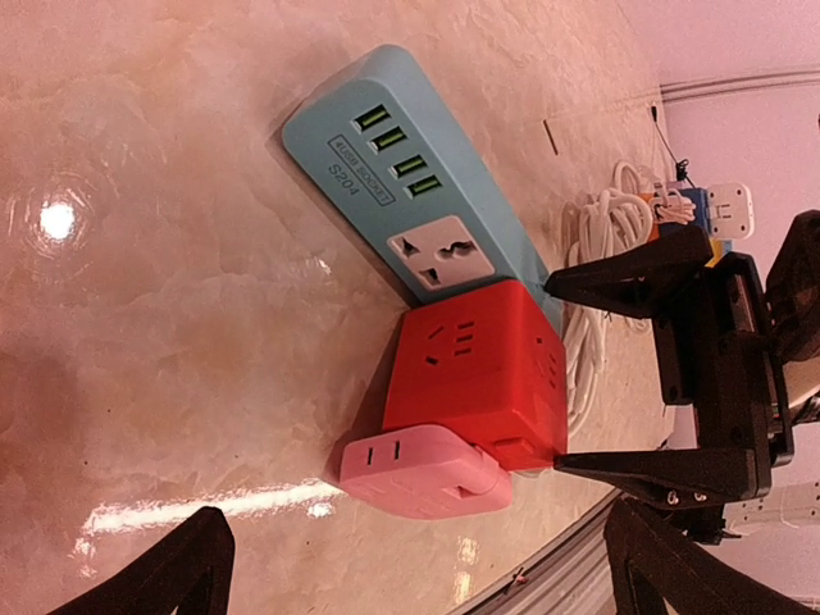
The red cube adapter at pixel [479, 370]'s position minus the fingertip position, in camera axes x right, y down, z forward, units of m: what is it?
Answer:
(0.023, -0.028, 0.067)
